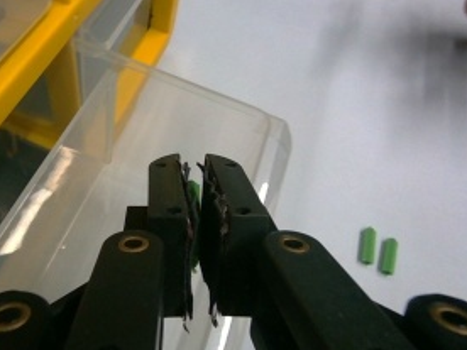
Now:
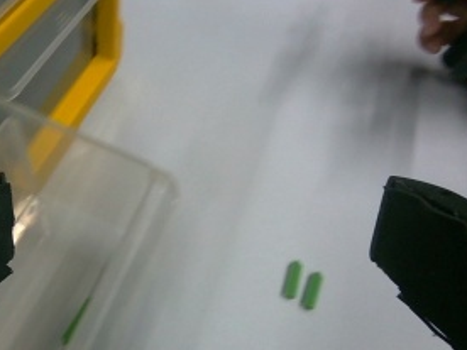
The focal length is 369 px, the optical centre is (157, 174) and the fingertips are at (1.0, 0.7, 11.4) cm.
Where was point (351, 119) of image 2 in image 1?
[403, 89]
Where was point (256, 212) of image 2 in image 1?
[322, 180]
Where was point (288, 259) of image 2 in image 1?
[360, 225]
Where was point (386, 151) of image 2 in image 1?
[443, 121]
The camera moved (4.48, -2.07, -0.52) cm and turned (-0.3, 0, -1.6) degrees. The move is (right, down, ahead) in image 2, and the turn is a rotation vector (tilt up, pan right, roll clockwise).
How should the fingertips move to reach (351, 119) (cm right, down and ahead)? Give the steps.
Same point in image 1: (403, 89)
Lens distortion: small
Without the rotation = (403, 89) rotated by (0.3, 0, 1.6) degrees = (406, 94)
Parallax in x = 406 - 351 = 55 px
Pixels from centre = 406 - 157 = 249 px
Depth = (focal length * move right - pixels from centre * move ahead) / parallax = (369 * 4.48 - 249 * (-0.52)) / 55 = (1653.12 - (-129.48)) / 55 = 1782.6 / 55 = 32.4 cm
Right of the camera ~ 17.2 cm
Down from the camera ~ -4.9 cm
Offset = (right, down, depth) - fingertips = (17.2, -4.9, 32.4) - (1.0, 0.7, 11.4) = (16.2, -5.6, 21.0) cm
Between the fingers? no
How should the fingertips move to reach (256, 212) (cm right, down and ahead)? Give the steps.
Same point in image 1: (322, 180)
Lens distortion: small
Without the rotation = (322, 180) rotated by (0.3, 0, 1.6) degrees = (322, 183)
Parallax in x = 322 - 256 = 66 px
Pixels from centre = 322 - 157 = 165 px
Depth = (focal length * move right - pixels from centre * move ahead) / parallax = (369 * 4.48 - 165 * (-0.52)) / 66 = (1653.12 - (-85.8)) / 66 = 1738.92 / 66 = 26.3 cm
Right of the camera = (x - centre x) * depth / focal length = (256 - 157) * 26.3 / 369 = 7.1 cm
Down from the camera = (y - centre y) * depth / focal length = (212 - 174) * 26.3 / 369 = 2.7 cm
Offset = (right, down, depth) - fingertips = (7.1, 2.7, 26.3) - (1.0, 0.7, 11.4) = (6.1, 2.0, 14.9) cm
Between the fingers? no
